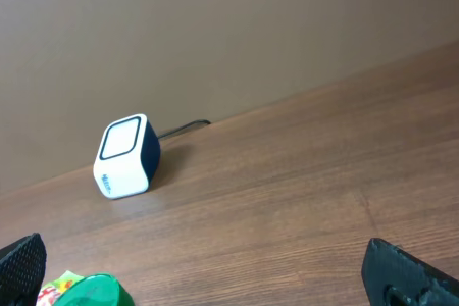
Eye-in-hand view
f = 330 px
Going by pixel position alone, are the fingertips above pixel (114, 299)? Yes.
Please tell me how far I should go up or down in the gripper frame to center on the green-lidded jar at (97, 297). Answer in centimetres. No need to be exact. It's 14 cm down.
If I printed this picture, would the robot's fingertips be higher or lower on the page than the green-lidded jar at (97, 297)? In the picture, the robot's fingertips appear higher than the green-lidded jar at (97, 297).
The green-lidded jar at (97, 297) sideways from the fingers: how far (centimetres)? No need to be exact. It comes to 8 cm to the left.
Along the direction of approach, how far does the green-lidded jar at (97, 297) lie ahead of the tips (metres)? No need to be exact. The green-lidded jar at (97, 297) is 0.09 m ahead.
